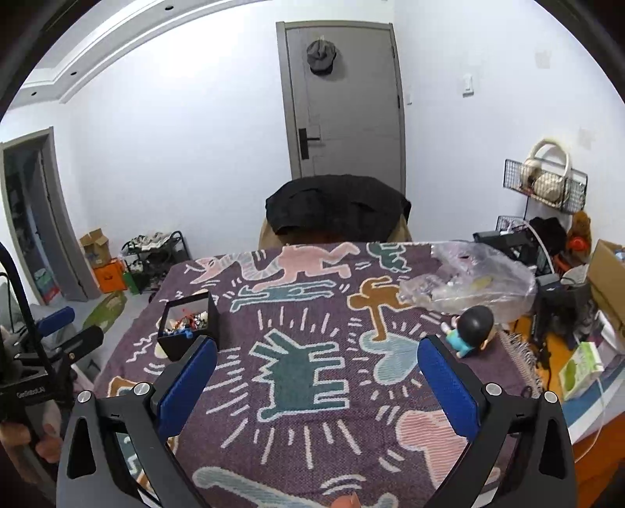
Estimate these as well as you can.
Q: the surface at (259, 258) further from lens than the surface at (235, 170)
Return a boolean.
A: false
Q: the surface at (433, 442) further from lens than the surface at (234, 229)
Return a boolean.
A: false
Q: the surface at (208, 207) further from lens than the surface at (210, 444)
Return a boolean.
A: true
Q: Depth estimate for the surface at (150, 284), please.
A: ~6.1 feet
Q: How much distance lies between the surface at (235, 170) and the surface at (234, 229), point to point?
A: ~1.6 feet
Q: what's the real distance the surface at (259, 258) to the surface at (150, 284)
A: ~6.1 feet
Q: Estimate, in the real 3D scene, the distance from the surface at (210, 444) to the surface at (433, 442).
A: ~0.9 feet
